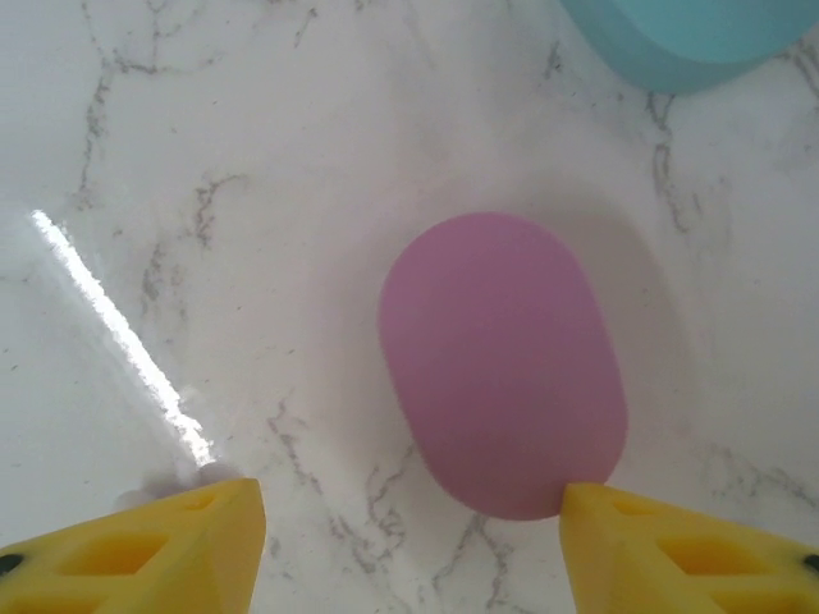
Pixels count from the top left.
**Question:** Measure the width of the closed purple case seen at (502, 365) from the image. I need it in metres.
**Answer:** 0.040 m.

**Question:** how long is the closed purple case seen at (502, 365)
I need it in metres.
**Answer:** 0.058 m.

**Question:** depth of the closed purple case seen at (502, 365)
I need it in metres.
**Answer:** 0.091 m.

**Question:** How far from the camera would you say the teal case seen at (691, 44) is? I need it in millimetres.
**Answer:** 85 mm.

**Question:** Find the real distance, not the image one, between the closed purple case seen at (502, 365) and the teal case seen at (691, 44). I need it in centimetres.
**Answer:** 6.4 cm.

